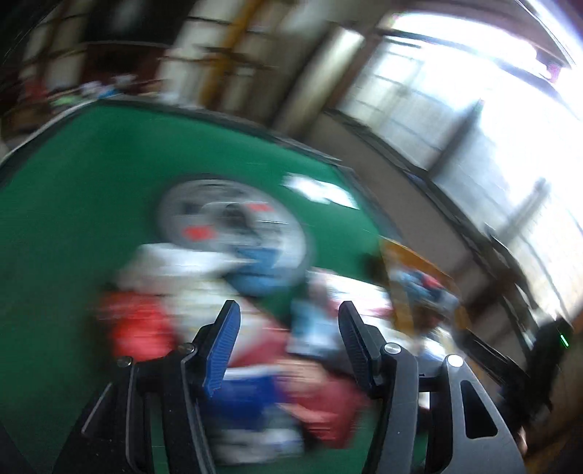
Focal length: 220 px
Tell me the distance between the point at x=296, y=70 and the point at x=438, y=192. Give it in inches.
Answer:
Straight line: 63 in.
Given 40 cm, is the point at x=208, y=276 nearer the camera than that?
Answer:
Yes.
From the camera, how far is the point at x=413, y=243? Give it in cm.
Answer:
112 cm, roughly.
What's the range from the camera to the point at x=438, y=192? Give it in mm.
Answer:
It's roughly 1091 mm from the lens.
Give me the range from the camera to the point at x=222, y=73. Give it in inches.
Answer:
38 in or so.
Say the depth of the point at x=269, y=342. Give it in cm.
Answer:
Close to 17 cm.
